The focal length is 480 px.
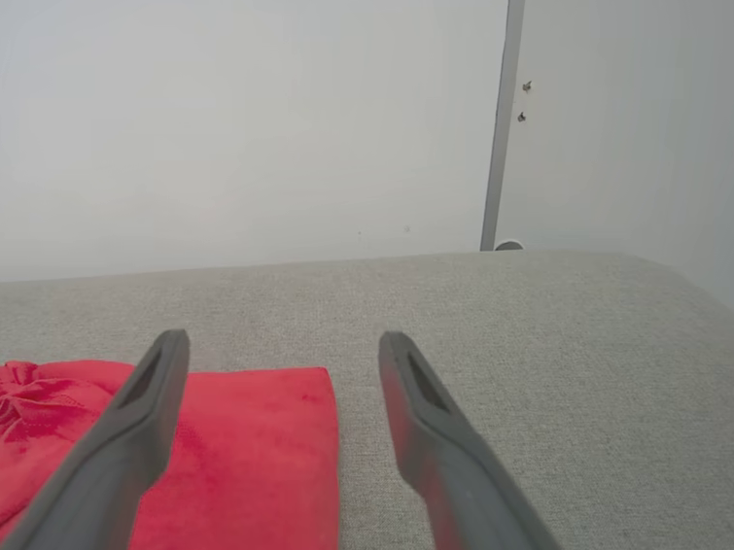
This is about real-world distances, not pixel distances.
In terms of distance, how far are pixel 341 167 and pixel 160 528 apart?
19.64 inches

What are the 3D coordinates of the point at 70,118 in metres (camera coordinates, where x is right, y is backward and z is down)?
(-0.372, -0.544, -0.199)

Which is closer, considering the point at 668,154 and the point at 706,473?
the point at 706,473

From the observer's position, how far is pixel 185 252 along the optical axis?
25.94 inches

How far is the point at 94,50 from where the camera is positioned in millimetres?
510

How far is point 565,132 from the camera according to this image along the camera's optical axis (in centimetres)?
65.2

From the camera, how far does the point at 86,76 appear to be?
0.523 metres

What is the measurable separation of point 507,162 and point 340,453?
49.9cm

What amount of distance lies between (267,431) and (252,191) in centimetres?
44.9

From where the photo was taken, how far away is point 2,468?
19.3cm

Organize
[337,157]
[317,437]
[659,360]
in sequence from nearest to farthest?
[317,437] → [659,360] → [337,157]

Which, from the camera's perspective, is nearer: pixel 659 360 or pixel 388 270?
pixel 659 360

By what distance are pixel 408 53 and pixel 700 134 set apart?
0.389 meters

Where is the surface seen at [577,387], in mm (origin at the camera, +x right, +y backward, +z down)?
(130, -333, 71)

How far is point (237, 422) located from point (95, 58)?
1.661 feet

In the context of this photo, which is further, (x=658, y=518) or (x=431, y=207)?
(x=431, y=207)

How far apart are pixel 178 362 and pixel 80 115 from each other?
0.597m

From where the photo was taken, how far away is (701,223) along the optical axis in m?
0.736

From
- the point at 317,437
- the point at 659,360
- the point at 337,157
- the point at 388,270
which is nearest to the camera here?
the point at 317,437

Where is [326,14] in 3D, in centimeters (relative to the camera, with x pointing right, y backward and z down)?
(-4.5, -53.0, -29.3)

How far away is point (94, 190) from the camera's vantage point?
59.6cm

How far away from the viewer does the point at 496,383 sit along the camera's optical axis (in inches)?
13.06

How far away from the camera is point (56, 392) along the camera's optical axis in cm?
23.2
